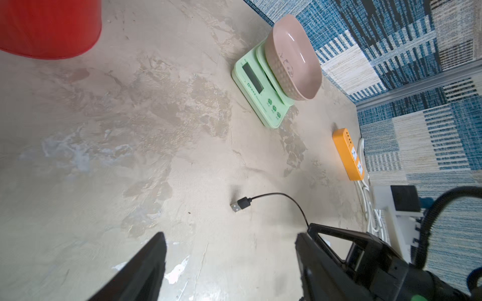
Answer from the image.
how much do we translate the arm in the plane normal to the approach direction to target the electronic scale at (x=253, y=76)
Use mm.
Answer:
Shift it 35 millimeters right and 56 millimeters up.
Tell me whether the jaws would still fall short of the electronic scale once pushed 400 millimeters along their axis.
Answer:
No.
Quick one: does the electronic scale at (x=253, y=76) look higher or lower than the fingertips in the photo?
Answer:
The electronic scale at (x=253, y=76) is higher in the photo.
